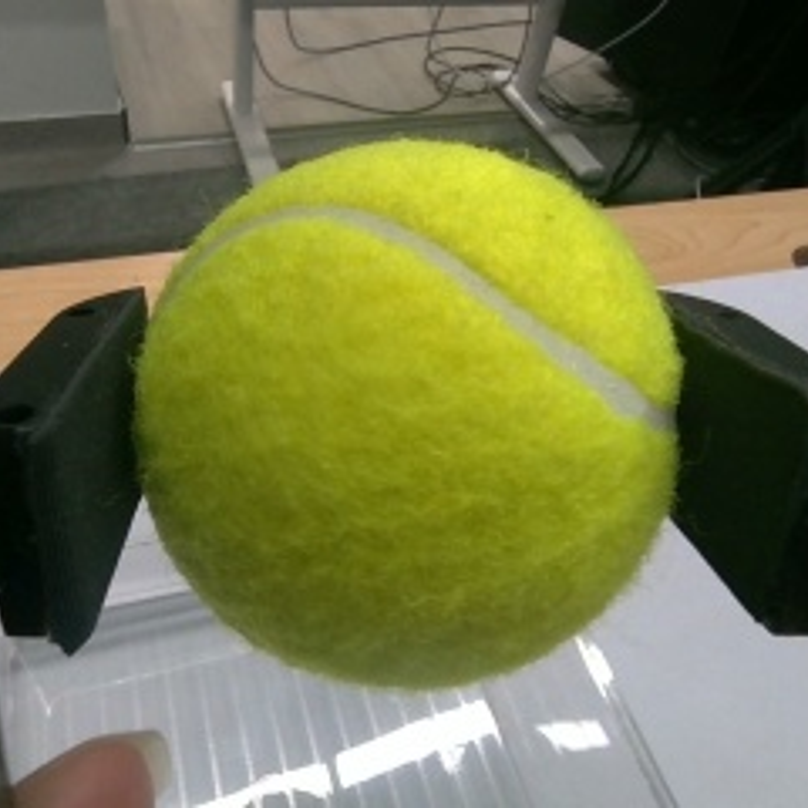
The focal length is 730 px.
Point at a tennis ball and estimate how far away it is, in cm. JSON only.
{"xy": [409, 361], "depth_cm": 7.7}
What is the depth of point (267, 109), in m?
1.880
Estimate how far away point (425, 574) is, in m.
0.081
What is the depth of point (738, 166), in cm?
153.2
